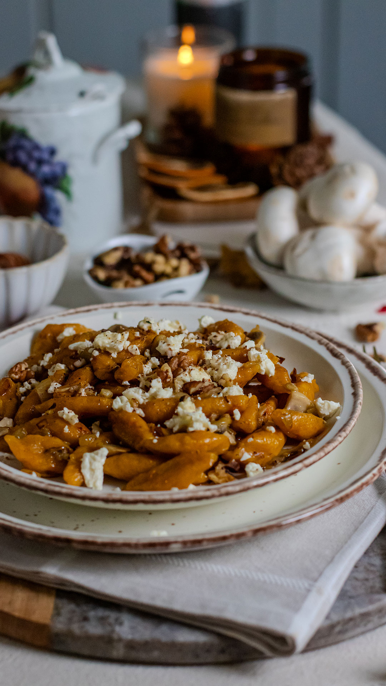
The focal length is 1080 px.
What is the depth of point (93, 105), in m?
0.846
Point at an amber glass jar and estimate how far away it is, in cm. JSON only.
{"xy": [263, 101], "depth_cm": 91.3}
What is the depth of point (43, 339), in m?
0.674
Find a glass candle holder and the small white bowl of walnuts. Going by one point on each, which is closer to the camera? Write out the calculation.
Glass candle holder: at (182, 73), depth ≈ 104.2 cm
Small white bowl of walnuts: at (145, 269), depth ≈ 78.0 cm
Depths: 78.0 < 104.2
Answer: small white bowl of walnuts
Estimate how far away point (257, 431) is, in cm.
59.9
